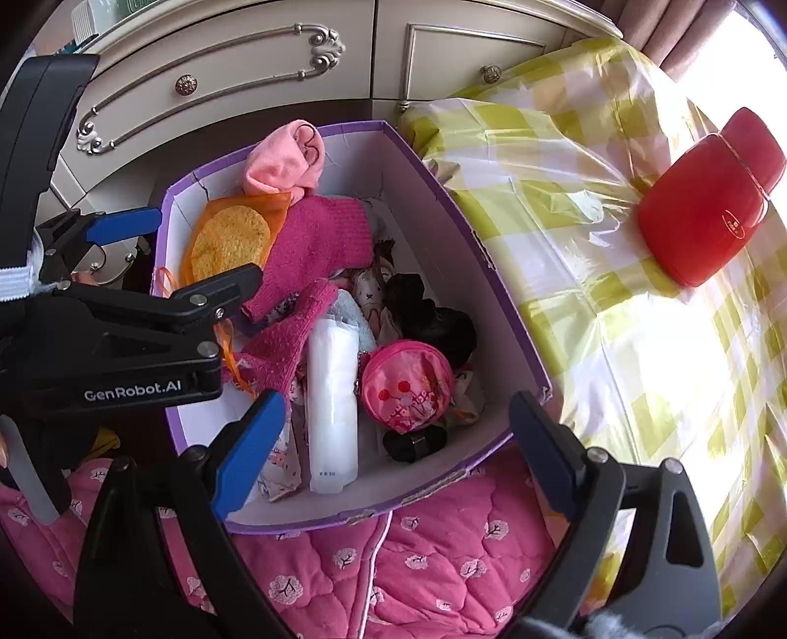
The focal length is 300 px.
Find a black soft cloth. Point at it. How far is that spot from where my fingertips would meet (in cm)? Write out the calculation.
Where the fingertips would meet: at (400, 389), depth ≈ 12.9 cm
Black soft cloth: at (446, 329), depth ≈ 23.1 cm
Forward = object depth - fingertip depth = 23.1 - 12.9 = 10.2 cm
Right of the fingertips ≈ 3.7 cm
Down from the fingertips ≈ -1.8 cm
Distance = √(forward² + right² + down²) = √(10.2² + 3.7² + (-1.8)²) = 11.0 cm
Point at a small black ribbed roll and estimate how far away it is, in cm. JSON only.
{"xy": [411, 447], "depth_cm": 21.1}
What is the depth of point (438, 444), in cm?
21.9
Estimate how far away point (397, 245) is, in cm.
33.9
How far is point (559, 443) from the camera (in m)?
0.07
